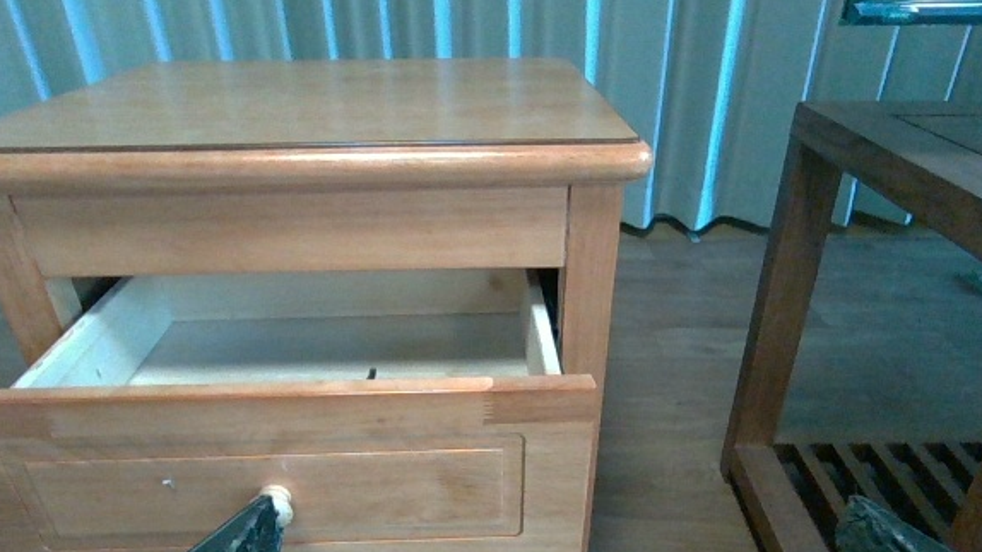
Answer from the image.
Operator: How far ahead of the fingertips, in the direction they point, is the drawer @ (414, 412)?
Robot: 0.232 metres
Operator: Should you shift left or right to be lined up with the drawer @ (414, 412)?
Robot: left
